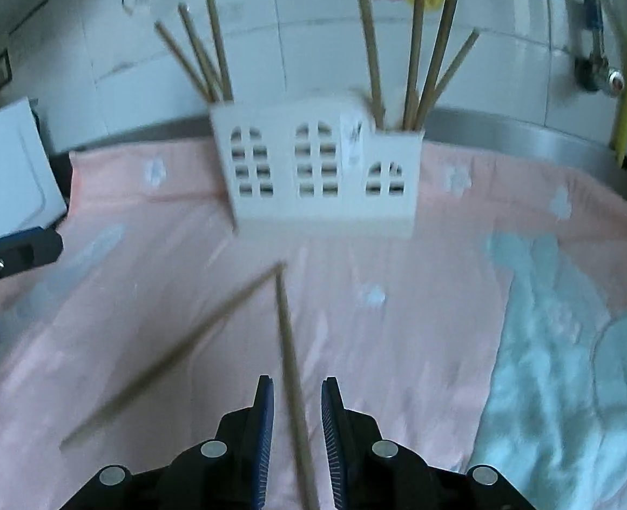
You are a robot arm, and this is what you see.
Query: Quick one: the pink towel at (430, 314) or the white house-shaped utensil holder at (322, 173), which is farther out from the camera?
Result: white house-shaped utensil holder
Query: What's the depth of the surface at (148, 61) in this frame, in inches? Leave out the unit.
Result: 15.5
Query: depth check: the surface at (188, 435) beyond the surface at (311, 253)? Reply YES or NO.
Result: NO
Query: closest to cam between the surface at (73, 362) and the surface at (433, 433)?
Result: surface at (433, 433)
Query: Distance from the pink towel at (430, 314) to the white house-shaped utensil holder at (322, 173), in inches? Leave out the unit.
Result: 6.1
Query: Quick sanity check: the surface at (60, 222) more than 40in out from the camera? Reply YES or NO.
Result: NO
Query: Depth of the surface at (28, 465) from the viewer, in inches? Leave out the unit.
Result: 5.2
